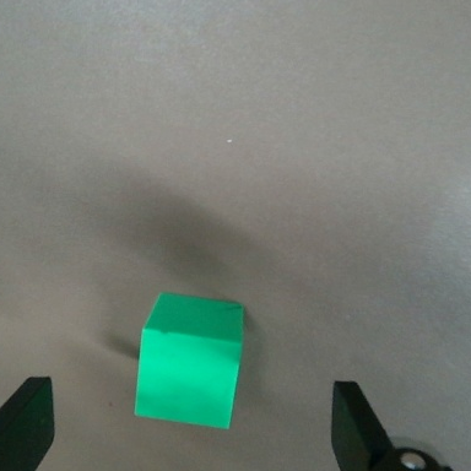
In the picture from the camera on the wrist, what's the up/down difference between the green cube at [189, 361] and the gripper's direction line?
Up 22mm.
